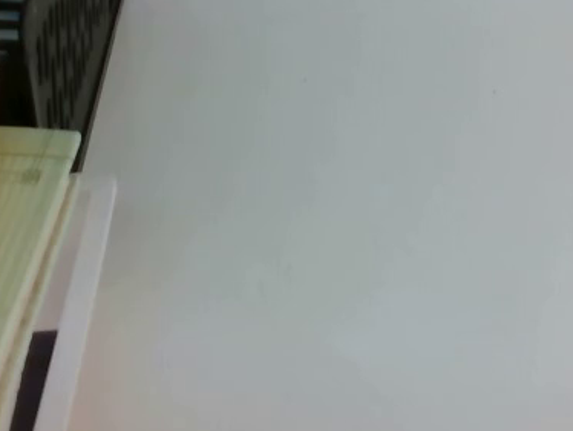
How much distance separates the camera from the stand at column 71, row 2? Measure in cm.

Approx. 39.9 centimetres.

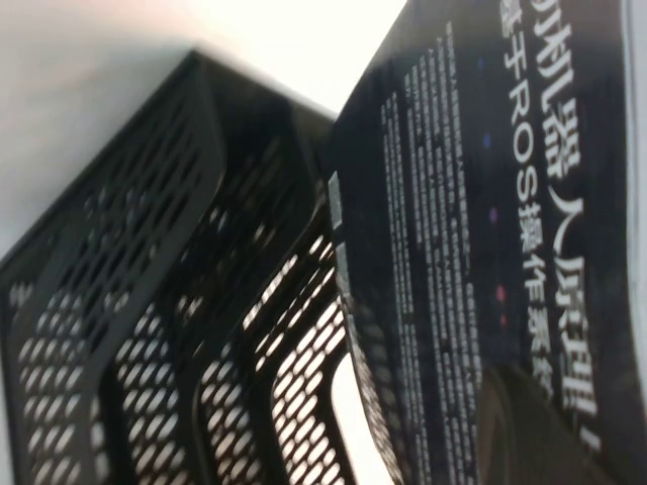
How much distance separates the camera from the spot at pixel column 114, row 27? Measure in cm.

Approx. 36.1 centimetres.

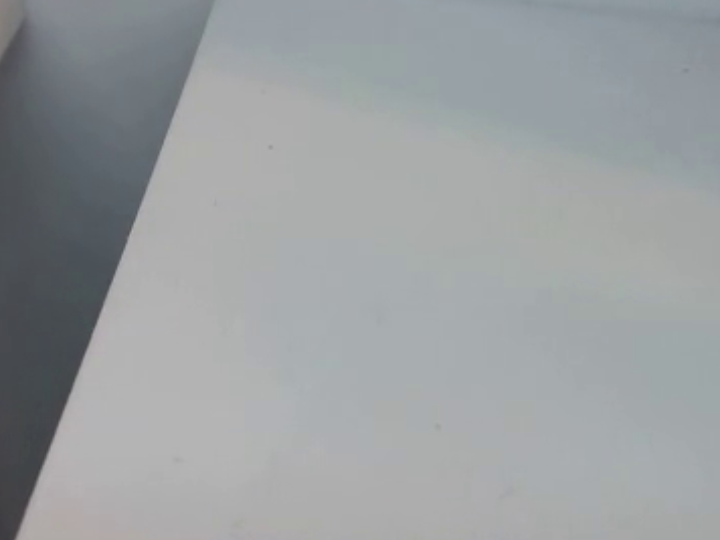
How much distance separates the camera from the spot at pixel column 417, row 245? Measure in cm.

Approx. 42.4 centimetres.

